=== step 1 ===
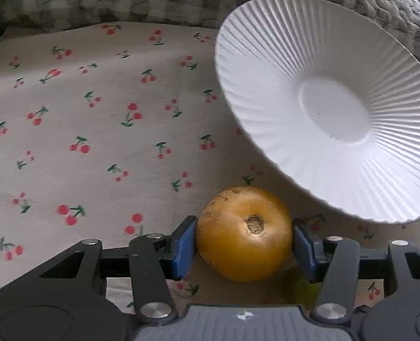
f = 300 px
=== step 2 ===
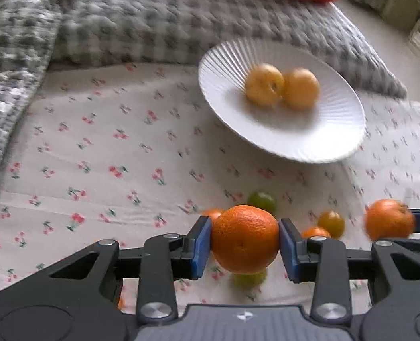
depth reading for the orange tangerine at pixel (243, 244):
132 millimetres.
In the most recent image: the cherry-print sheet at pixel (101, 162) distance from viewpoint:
285 millimetres.
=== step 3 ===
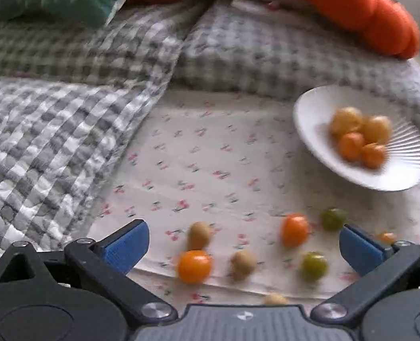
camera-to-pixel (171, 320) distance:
62 millimetres.
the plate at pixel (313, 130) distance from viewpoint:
389 millimetres.
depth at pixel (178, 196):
337 millimetres.
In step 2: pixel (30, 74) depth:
288 millimetres.
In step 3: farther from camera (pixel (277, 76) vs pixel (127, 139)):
Pixel (277, 76).
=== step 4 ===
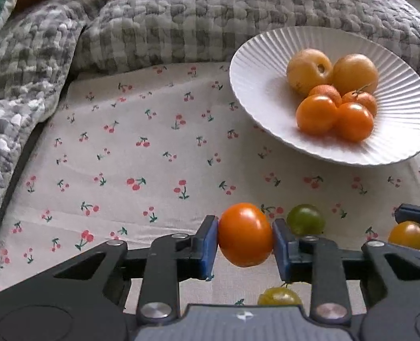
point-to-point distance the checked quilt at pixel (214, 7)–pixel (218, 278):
295 millimetres.
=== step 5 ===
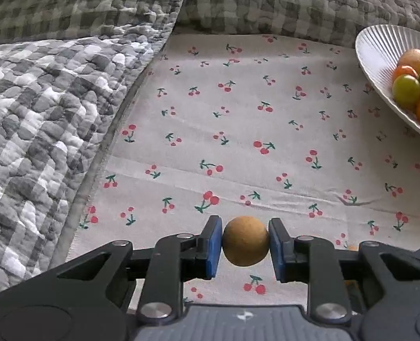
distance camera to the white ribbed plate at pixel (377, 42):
274 millimetres.
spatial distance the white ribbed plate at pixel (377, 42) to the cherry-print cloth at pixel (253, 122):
183 millimetres.
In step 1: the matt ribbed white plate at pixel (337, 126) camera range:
214 millimetres.
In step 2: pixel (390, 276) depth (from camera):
67 millimetres.
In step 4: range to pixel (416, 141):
211 millimetres.
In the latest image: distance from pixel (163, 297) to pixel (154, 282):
7 millimetres.
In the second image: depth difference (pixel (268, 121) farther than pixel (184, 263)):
243 millimetres.
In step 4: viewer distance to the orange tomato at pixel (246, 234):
137 millimetres.
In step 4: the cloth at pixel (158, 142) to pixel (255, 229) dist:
166 millimetres.
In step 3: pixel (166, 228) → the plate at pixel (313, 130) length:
236 millimetres.
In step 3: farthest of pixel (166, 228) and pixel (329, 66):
Pixel (329, 66).
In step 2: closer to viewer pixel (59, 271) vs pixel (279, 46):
Pixel (59, 271).
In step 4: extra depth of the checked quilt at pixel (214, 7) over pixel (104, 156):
47 millimetres.
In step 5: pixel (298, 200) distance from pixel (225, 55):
179 millimetres.
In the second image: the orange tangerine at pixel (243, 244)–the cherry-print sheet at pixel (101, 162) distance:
201 millimetres.
